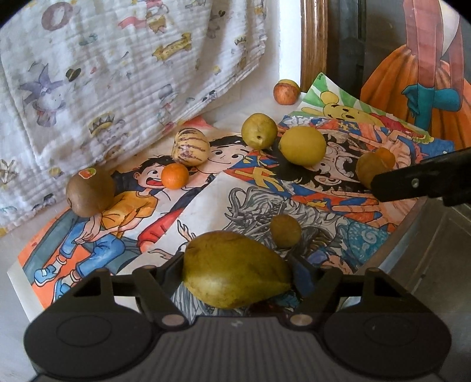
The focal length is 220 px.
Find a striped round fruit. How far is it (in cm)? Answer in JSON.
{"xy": [190, 150], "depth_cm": 26.6}
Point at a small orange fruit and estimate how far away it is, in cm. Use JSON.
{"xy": [175, 175], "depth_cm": 24.6}
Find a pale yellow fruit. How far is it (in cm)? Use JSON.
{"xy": [303, 146], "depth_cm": 26.1}
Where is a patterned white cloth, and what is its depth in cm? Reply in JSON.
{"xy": [97, 78], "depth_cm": 17.4}
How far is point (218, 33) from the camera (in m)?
0.306
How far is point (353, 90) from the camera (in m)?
0.655
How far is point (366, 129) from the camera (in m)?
0.347
